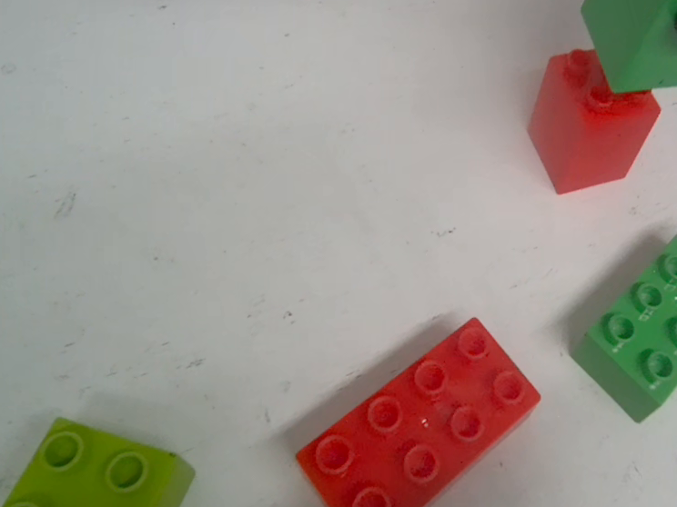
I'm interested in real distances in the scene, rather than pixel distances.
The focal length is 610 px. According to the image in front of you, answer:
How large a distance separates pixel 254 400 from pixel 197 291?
39mm

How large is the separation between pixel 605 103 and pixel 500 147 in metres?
0.051

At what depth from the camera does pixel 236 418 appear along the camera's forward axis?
0.194 metres

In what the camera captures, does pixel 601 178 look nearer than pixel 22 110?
Yes

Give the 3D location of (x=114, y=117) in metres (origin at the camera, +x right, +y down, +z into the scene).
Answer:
(-0.073, -0.044, 0.249)

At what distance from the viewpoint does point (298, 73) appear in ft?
0.848

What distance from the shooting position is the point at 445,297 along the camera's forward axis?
0.685 ft

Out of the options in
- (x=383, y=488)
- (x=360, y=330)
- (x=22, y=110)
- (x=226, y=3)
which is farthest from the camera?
(x=226, y=3)

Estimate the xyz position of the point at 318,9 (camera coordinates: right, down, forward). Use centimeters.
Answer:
(-0.5, -9.7, 27.6)

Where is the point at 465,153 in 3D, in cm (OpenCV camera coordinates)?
(5.0, -3.7, 23.7)

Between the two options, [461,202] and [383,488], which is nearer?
[383,488]

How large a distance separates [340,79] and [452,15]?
0.203 feet

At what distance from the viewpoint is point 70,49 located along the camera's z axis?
265 mm

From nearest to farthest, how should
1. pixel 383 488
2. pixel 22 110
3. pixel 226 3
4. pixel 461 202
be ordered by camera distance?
1. pixel 383 488
2. pixel 461 202
3. pixel 22 110
4. pixel 226 3

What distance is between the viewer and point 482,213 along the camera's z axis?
0.735 feet

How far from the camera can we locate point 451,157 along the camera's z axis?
0.236 metres

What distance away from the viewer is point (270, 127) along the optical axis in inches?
9.66

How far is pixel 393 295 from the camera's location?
210 mm

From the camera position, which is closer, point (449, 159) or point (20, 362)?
point (20, 362)

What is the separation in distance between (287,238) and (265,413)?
0.057 meters

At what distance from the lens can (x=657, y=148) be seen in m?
0.236

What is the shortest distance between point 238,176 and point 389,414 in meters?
0.104

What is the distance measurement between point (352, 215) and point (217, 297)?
0.166 feet
